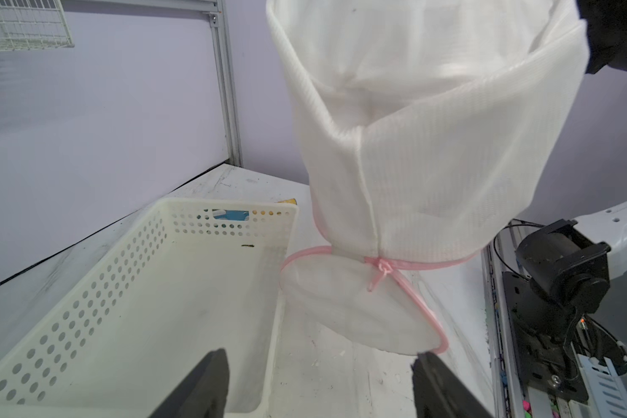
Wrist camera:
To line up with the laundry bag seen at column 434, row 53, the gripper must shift right.
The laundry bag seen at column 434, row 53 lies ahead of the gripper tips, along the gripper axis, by 67 mm.
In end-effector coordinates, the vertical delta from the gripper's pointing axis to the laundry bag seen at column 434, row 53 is 88 mm up.
